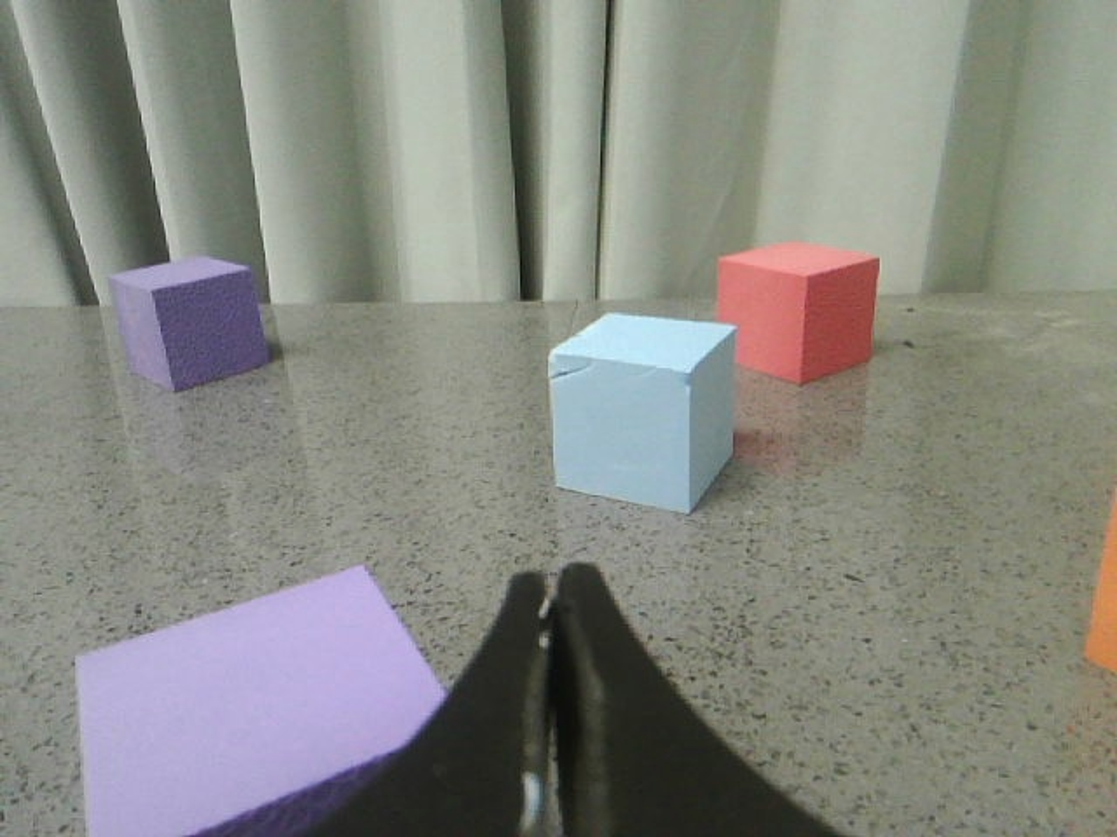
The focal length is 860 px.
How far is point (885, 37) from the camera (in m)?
0.555
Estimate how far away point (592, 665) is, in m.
0.088
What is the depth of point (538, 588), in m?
0.106
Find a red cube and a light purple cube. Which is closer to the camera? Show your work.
Red cube: pixel (798, 309), depth ≈ 44.7 cm
Light purple cube: pixel (246, 700), depth ≈ 16.2 cm
Compare the depths: 16.2 < 44.7
Answer: light purple cube
